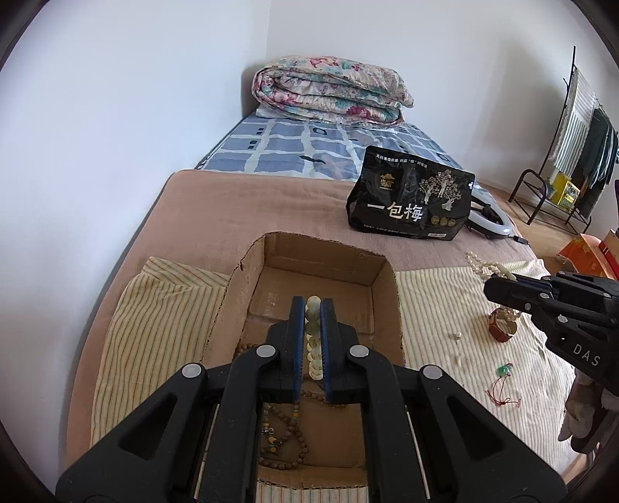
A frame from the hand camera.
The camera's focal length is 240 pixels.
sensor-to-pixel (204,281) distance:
29 centimeters
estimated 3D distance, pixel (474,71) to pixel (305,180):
167 centimeters
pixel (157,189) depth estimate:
41 centimeters
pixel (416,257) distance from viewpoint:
39 centimeters
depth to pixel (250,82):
95 centimeters
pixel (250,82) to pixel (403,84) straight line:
72 centimeters
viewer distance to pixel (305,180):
52 centimeters
